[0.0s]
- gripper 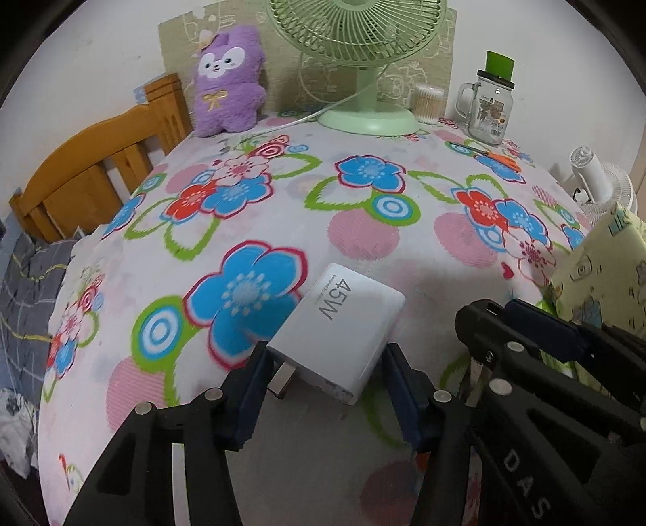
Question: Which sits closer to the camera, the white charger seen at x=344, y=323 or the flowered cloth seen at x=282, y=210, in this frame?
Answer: the white charger

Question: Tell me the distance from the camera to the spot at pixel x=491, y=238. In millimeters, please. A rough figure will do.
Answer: about 177 millimetres

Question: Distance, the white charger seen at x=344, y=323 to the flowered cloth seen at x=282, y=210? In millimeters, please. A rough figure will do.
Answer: about 127 millimetres

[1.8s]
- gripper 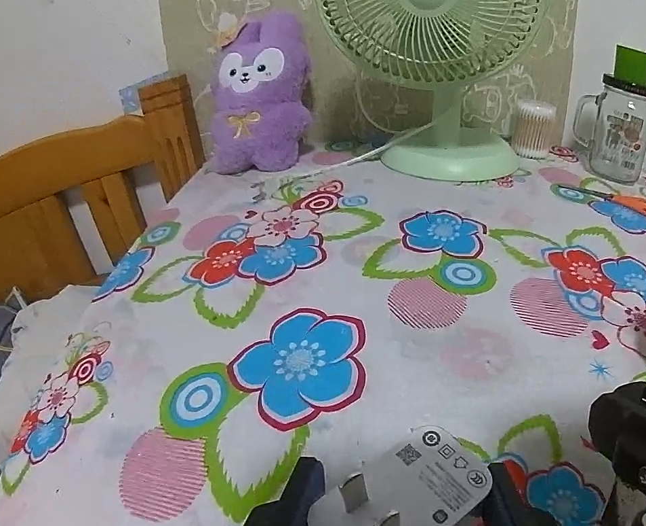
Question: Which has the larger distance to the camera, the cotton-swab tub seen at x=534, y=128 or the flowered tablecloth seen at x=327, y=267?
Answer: the cotton-swab tub

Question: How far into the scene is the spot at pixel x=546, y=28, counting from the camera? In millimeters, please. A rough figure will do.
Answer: about 476 millimetres

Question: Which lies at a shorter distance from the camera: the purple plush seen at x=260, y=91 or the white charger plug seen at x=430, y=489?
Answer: the white charger plug

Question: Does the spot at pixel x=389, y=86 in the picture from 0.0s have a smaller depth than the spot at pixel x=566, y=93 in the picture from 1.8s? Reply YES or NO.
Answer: YES

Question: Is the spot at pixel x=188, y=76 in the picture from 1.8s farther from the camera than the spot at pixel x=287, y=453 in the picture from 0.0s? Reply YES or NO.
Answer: YES

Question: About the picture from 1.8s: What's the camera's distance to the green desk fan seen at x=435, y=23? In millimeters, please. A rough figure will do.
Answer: about 324 millimetres

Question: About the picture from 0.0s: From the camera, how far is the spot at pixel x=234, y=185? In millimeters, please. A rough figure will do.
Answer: about 230 millimetres

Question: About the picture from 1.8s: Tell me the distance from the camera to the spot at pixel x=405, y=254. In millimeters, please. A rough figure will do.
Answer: about 325 millimetres

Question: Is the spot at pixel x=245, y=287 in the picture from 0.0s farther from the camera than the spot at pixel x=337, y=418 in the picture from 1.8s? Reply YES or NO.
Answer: NO

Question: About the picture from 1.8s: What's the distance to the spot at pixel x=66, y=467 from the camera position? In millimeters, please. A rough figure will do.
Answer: about 200 millimetres

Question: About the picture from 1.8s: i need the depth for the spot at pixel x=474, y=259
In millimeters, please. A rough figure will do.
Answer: about 311 millimetres

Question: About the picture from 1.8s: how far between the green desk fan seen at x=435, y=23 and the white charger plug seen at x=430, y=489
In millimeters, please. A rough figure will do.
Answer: about 369 millimetres

